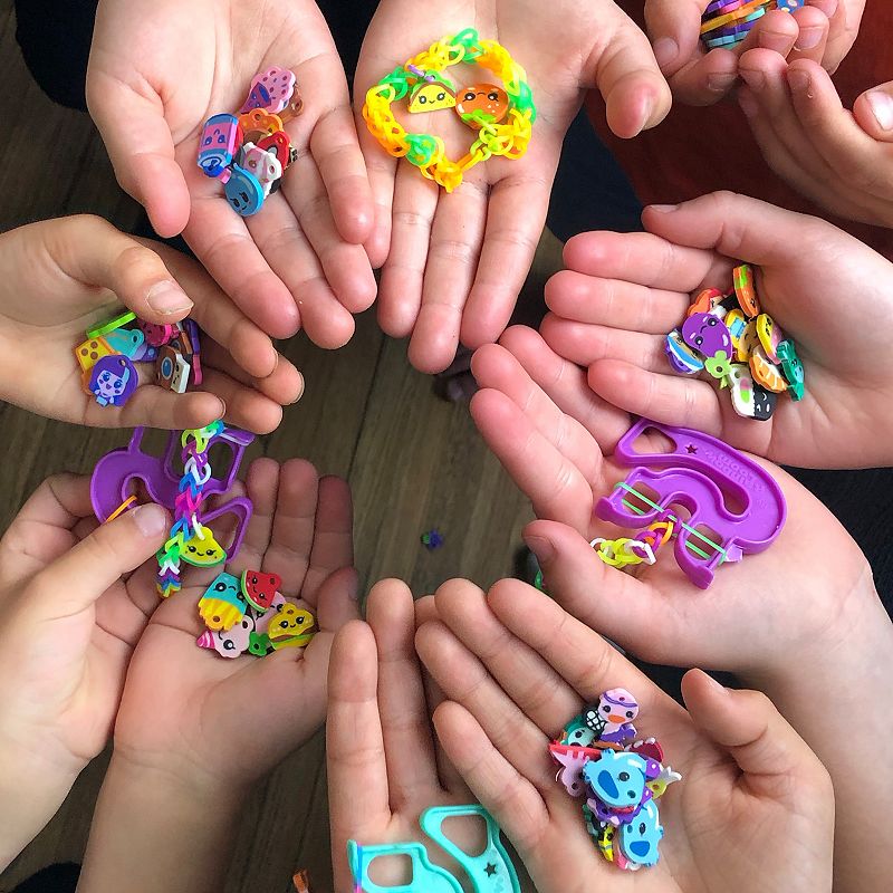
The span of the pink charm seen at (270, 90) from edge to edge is 0.6 inches.
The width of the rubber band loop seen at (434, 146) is 2.5 inches.
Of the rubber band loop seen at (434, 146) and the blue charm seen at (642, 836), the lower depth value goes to the blue charm.
